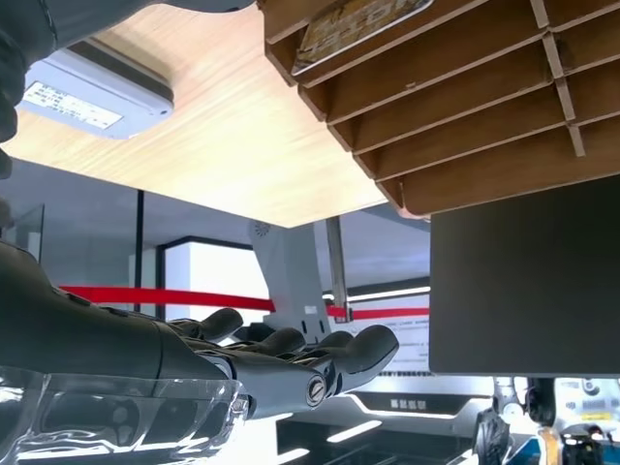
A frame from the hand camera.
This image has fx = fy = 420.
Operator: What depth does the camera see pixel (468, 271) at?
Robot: ~279 millimetres
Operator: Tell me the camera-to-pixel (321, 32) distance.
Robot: ~160 millimetres
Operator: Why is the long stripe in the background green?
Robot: It's red, not green.
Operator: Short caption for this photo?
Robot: Robot hand near a slotted wooden organizer
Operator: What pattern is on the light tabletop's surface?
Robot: Wood grain
